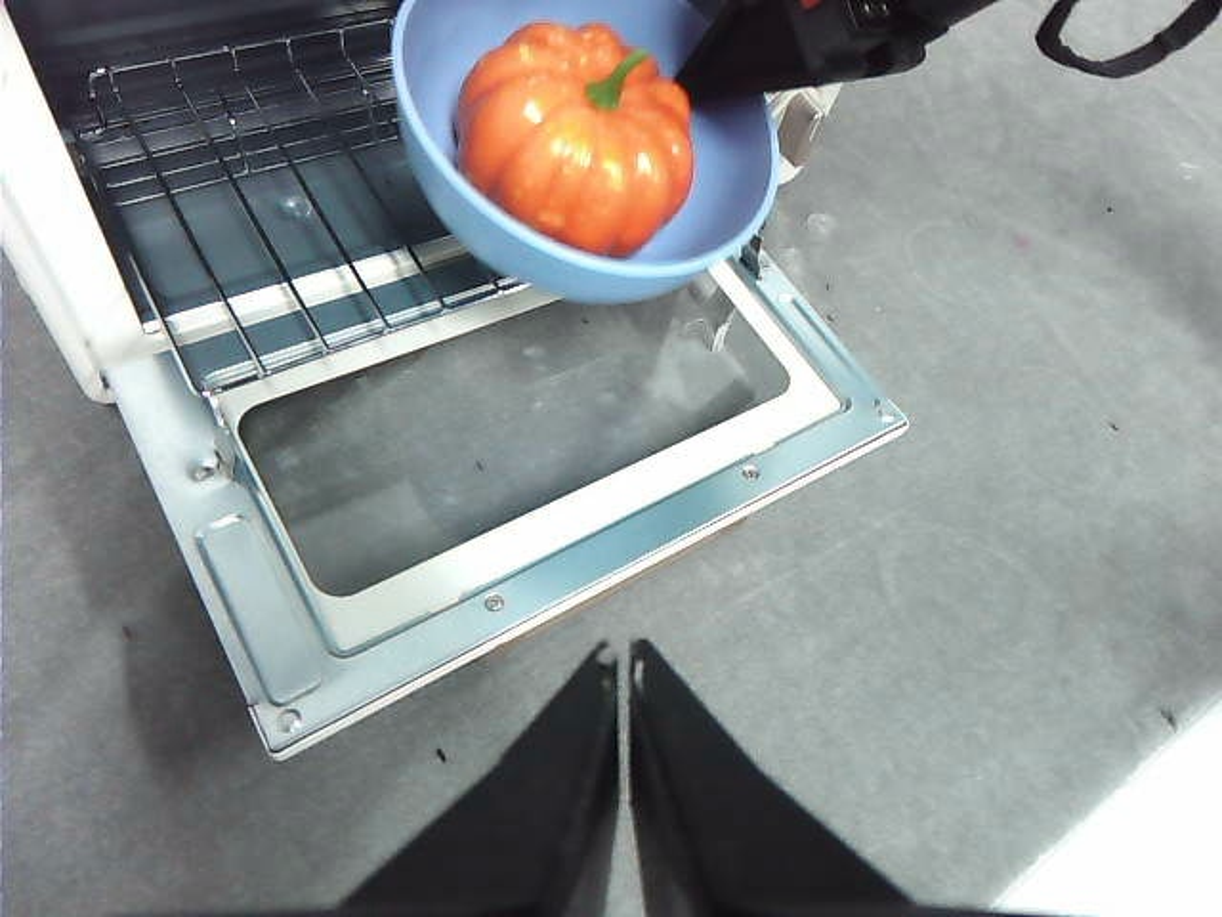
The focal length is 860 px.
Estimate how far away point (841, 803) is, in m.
0.34
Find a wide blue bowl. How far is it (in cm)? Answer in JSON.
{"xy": [443, 37], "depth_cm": 30.1}
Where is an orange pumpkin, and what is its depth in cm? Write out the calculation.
Position in the image: (575, 132)
Opposite edges: (478, 63), (680, 205)
Apparent size = √((680 − 478)² + (205 − 63)²) = 247 px
Real size ≈ 8.2 cm
Depth = focal length × real size / apparent size = 860 × 8.2 / 247 = 28.6 cm
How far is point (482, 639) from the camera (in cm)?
30.5
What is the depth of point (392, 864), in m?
0.07
